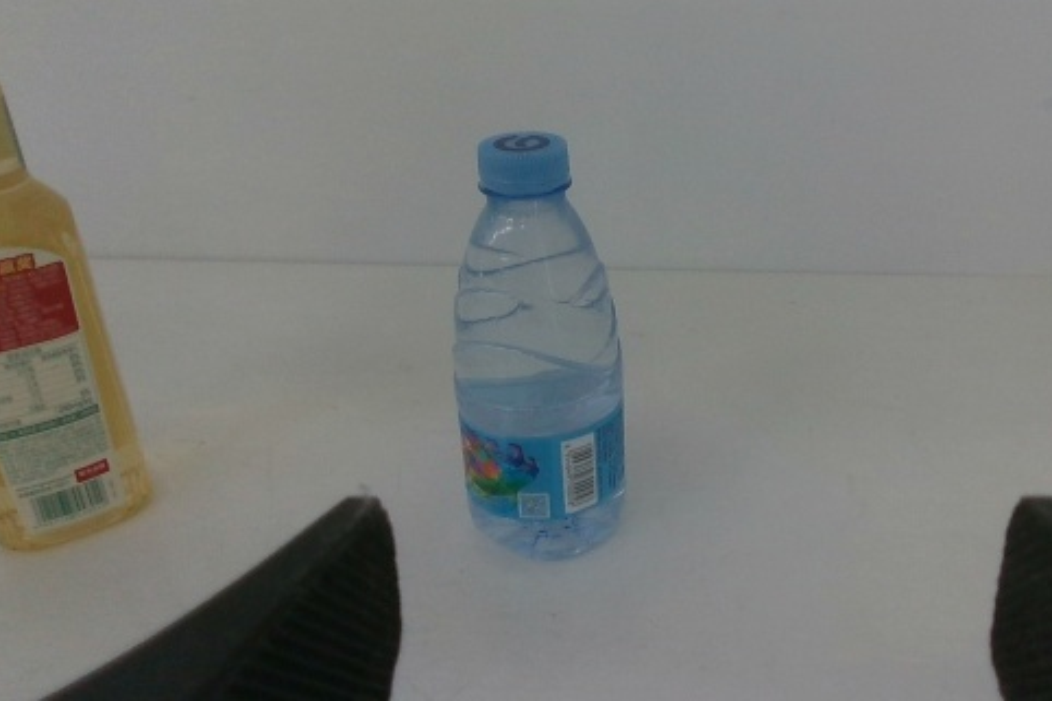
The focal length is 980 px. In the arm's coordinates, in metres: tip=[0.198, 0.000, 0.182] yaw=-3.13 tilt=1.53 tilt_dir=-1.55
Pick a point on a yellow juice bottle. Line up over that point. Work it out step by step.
Yellow juice bottle: at (22, 352)
Where the gripper would land: below the picture
Offset right in the picture ≈ -0.240 m
Offset up in the picture ≈ 0.233 m
Picture right, in the arm's axes = (cos(yaw), sin(yaw)) = (cos(-3.13), sin(-3.13)) = (-1.000, -0.012)
Picture up, in the arm's axes = (-sin(yaw), cos(yaw)) = (0.012, -1.000)
Move = offset right × picture right + offset up × picture up = -0.240 × (-1.000, -0.012) + 0.233 × (0.012, -1.000) = (0.243, -0.230) m
New position = tip + move = (0.198, 0.000) + (0.243, -0.230) = (0.441, -0.230) m
Length of the move = √(0.243² + (-0.230)²) = 0.335 m
Lined up to begin with (within 0.02 m)? 0.335 ≥ 0.02, so no
